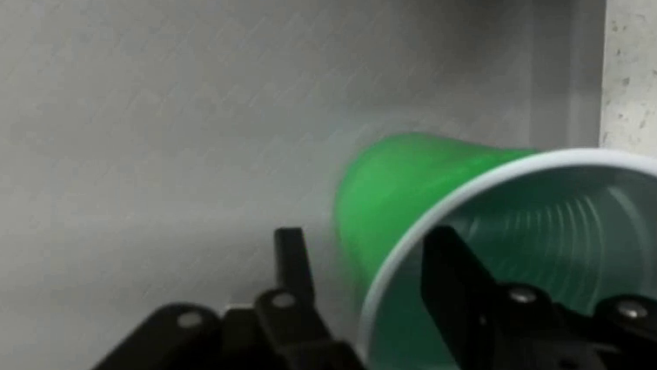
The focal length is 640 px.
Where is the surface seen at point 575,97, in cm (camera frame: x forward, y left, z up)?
(25.6, -9.3, 3.3)

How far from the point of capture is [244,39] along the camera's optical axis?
23.4 centimetres

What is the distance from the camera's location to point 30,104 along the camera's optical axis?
226 millimetres

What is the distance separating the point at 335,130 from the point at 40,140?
113 millimetres

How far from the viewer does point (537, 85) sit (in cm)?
25.6

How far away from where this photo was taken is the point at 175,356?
10.6cm

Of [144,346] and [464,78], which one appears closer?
[144,346]

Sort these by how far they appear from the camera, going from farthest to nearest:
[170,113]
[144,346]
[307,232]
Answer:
1. [307,232]
2. [170,113]
3. [144,346]

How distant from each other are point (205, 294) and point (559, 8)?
0.174 meters

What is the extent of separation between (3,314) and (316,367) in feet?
0.654

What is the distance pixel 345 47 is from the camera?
24.1 centimetres

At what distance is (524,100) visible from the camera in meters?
0.258

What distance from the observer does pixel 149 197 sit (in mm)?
243

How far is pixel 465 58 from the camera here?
9.84 inches

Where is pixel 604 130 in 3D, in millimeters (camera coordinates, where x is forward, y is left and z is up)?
(270, -109, 22)

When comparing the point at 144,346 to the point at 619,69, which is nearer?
the point at 144,346

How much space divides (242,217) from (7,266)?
3.80 inches

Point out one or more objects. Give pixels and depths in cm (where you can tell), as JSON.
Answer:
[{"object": "green cup", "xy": [566, 234]}, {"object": "tray", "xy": [36, 156], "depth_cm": 23.2}]
